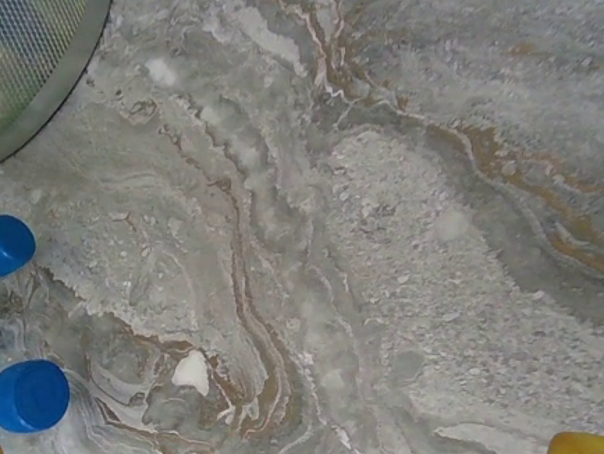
The camera depth at the point at (146,99) is 317 millimeters.
The 3D distance between the point at (258,446) and the point at (529,244) comes to 127 millimeters.
Looking through the camera, the point at (316,387) is about 208 millimeters away.
The vector from the point at (146,99) to the point at (270,400) has a length of 193 millimeters.
The camera is separated from the point at (270,400) by 215 millimeters.
The distance from the camera to the point at (388,123) is 234 millimeters.
